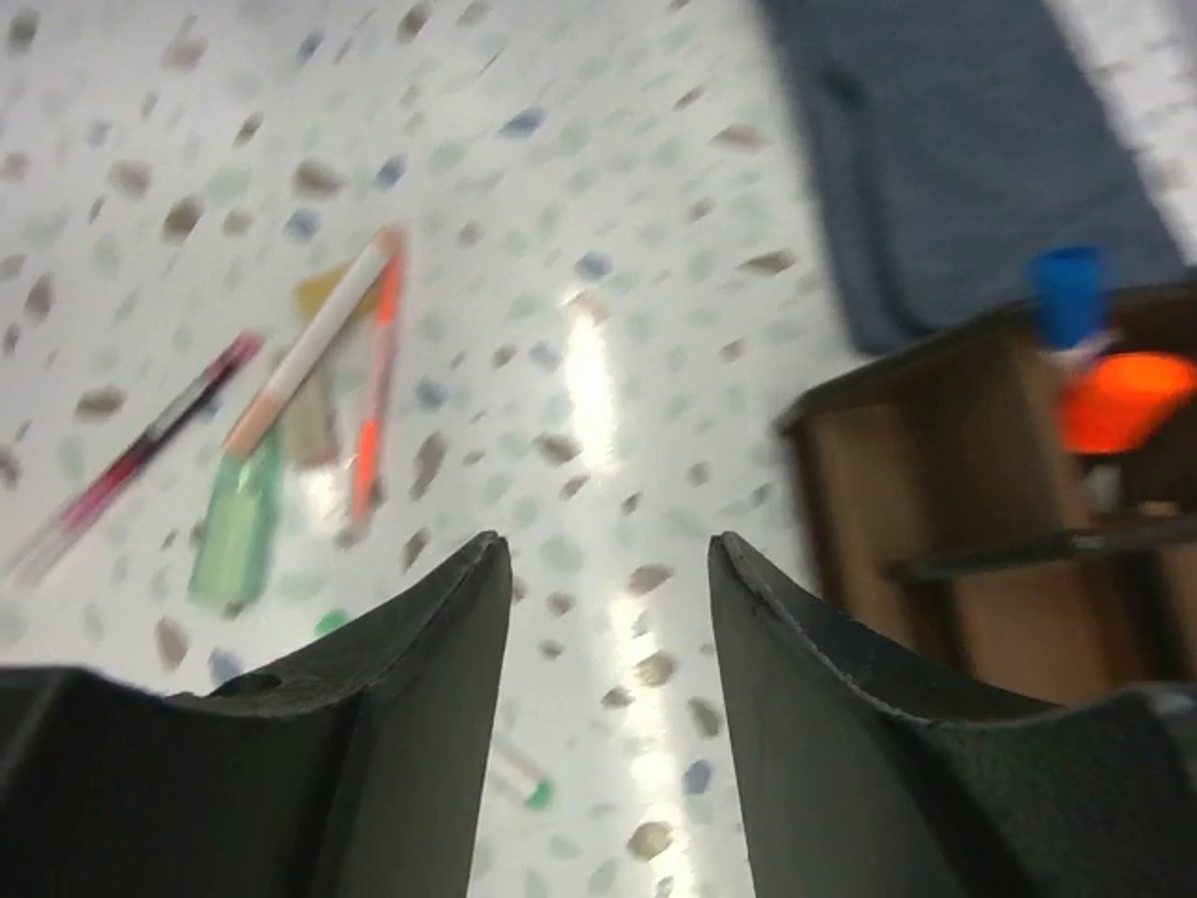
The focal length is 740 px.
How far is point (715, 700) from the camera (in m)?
0.330
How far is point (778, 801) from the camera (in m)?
0.089
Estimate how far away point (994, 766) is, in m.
0.045
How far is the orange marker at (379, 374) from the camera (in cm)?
36.2
